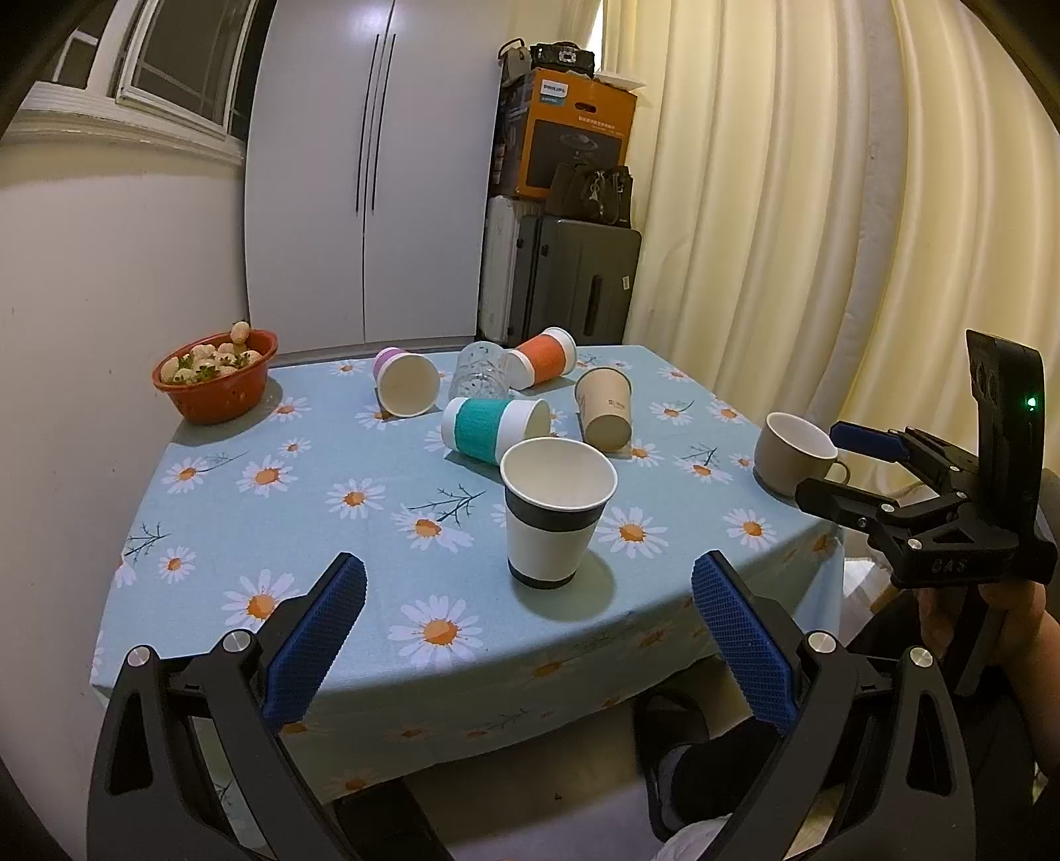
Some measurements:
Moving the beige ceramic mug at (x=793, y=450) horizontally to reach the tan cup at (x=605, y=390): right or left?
Left.
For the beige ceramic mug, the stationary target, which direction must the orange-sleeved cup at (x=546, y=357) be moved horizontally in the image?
Right.
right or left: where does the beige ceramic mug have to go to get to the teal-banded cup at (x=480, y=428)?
Left.
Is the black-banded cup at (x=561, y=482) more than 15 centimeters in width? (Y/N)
N.
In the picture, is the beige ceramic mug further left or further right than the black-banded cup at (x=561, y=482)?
Right.
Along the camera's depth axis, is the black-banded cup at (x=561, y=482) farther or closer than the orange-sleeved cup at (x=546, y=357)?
Closer.
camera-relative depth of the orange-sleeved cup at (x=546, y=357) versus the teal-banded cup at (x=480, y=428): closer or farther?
Farther.
